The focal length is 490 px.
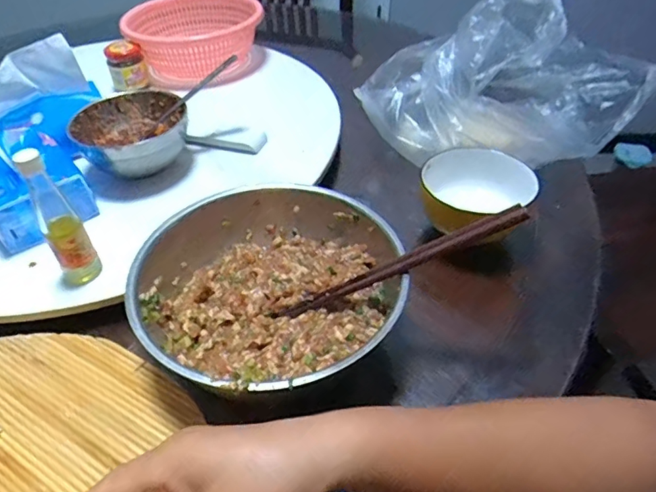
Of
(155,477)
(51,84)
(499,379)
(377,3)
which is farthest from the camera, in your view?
(377,3)

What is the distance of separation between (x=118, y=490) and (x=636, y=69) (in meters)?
0.710

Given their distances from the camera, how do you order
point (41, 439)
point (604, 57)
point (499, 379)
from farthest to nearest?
1. point (604, 57)
2. point (499, 379)
3. point (41, 439)

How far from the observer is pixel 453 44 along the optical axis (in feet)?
1.884

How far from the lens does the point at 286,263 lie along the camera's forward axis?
466 millimetres

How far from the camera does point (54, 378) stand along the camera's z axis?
0.405 metres

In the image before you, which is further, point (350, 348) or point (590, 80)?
point (590, 80)

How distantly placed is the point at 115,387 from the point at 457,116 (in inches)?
17.49

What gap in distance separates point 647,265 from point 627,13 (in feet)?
2.846

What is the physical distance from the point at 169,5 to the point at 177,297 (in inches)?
23.12

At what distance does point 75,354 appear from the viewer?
1.388 ft

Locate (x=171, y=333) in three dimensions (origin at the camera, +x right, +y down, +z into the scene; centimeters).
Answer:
(-13.6, 7.6, 42.2)

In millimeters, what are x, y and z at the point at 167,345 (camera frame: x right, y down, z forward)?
(-135, 83, 408)

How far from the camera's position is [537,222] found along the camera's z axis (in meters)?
0.535

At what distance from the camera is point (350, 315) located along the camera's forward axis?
16.38 inches

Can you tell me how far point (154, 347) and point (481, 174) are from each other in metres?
0.401

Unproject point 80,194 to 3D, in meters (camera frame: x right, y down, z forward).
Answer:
(-0.269, -0.055, 0.522)

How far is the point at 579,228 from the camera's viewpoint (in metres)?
0.556

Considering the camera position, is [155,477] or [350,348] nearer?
[155,477]

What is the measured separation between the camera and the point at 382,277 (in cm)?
39.9

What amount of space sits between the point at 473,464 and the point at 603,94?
23.39 inches

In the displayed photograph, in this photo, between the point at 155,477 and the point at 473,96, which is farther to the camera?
the point at 473,96

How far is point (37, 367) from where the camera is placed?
413mm
